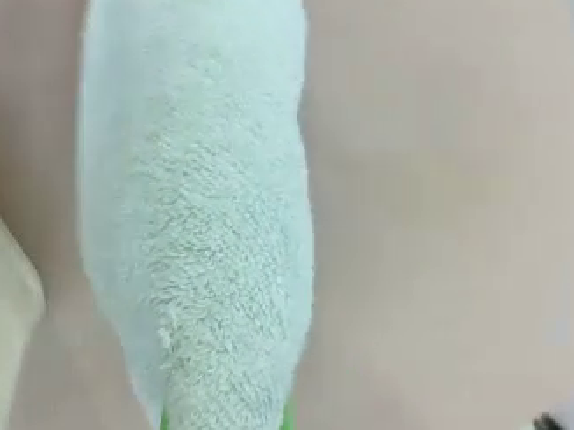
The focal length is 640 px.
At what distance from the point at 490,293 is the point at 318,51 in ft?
0.675

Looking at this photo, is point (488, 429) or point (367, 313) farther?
point (488, 429)

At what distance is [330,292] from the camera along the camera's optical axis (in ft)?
1.297

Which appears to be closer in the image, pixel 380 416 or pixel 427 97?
pixel 427 97

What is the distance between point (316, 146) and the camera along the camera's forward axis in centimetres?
36.6

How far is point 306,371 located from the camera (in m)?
0.408

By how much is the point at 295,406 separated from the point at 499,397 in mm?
165

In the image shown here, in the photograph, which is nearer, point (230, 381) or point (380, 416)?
point (230, 381)

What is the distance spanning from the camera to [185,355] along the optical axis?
121 mm

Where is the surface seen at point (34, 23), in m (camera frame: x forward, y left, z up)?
(0.307, 0.130, 0.102)

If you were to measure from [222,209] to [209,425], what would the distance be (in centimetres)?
5.0

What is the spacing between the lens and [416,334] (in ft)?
1.385

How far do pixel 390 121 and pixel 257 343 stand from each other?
26.9 centimetres

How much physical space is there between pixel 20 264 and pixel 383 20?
24.7 centimetres

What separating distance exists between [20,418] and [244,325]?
1.021 feet

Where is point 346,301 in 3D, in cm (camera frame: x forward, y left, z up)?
(40.1, -3.8, -5.4)

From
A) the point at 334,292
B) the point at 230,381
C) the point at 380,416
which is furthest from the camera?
the point at 380,416

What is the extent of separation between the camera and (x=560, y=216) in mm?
426

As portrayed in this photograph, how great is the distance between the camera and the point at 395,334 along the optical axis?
41.8 cm

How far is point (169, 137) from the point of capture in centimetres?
15.6

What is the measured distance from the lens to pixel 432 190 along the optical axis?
393mm

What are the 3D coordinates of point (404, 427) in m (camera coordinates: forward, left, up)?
(0.444, -0.087, -0.153)

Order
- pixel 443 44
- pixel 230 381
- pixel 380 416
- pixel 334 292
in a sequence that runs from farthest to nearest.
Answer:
pixel 380 416 > pixel 334 292 > pixel 443 44 > pixel 230 381
